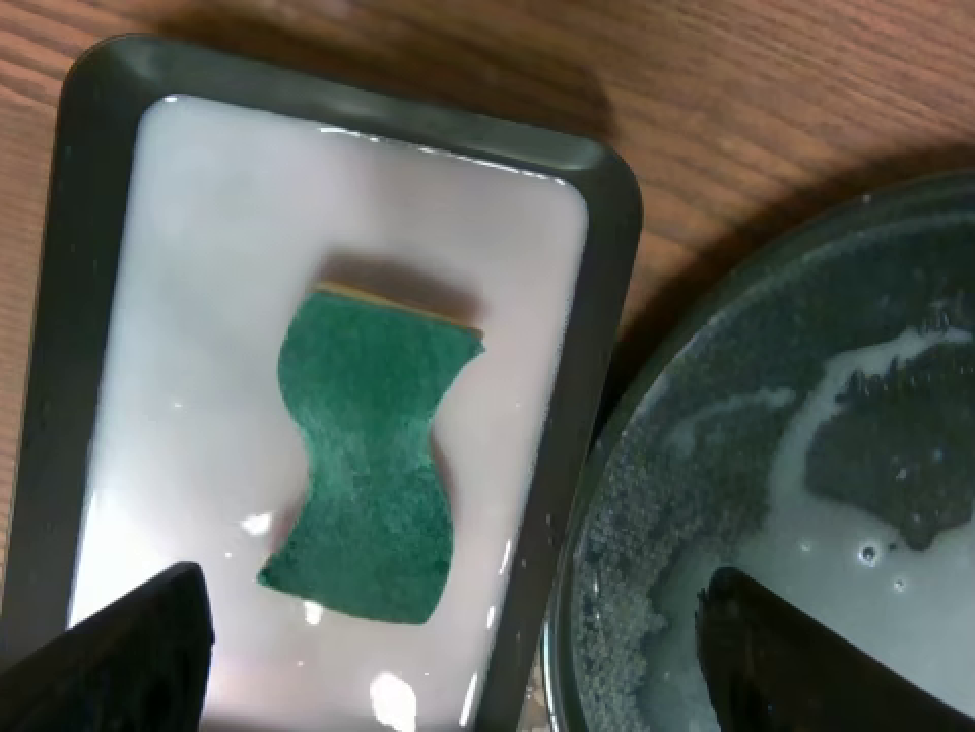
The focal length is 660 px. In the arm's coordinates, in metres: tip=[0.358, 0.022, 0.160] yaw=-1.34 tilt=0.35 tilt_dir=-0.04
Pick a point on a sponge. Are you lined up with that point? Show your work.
Sponge: at (376, 354)
Going straight down, the gripper lands at: (414, 414)
Offset right in the image ≈ -0.013 m
Offset up in the image ≈ 0.022 m
Image right, in the arm's axes = (cos(yaw), sin(yaw)) = (cos(-1.34), sin(-1.34)) = (0.229, -0.973)
Image up, in the arm's axes = (-sin(yaw), cos(yaw)) = (0.973, 0.229)
Move = offset right × image right + offset up × image up = -0.013 × (0.229, -0.973) + 0.022 × (0.973, 0.229) = (0.018, 0.018) m
Goal = tip + move = (0.358, 0.022) + (0.018, 0.018) = (0.376, 0.040) m
Length of the move = √(0.018² + 0.018²) = 0.025 m
Lined up (within 0.02 m)? 0.025 ≥ 0.02, so no
